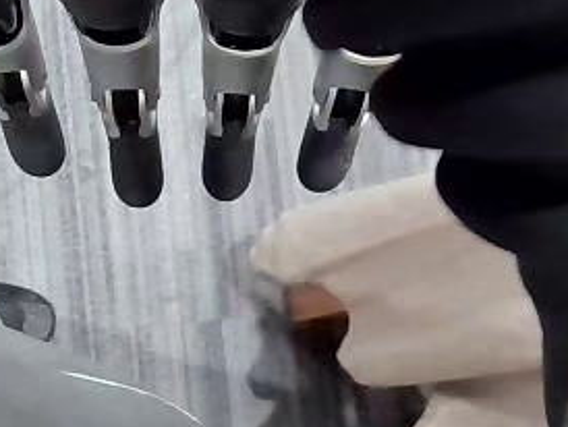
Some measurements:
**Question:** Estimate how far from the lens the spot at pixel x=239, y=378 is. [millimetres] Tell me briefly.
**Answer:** The camera sees the spot at pixel x=239, y=378 at a depth of 575 mm.

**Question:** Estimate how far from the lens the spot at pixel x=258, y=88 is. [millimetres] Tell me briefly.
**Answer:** The camera sees the spot at pixel x=258, y=88 at a depth of 163 mm.

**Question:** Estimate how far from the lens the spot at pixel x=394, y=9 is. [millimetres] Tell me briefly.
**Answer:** The camera sees the spot at pixel x=394, y=9 at a depth of 64 mm.

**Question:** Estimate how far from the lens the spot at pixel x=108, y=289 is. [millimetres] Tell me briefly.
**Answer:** The camera sees the spot at pixel x=108, y=289 at a depth of 549 mm.

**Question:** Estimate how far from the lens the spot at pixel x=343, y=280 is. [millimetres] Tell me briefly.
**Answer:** The camera sees the spot at pixel x=343, y=280 at a depth of 544 mm.

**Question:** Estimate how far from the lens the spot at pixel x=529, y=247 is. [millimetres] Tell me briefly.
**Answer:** The camera sees the spot at pixel x=529, y=247 at a depth of 67 mm.

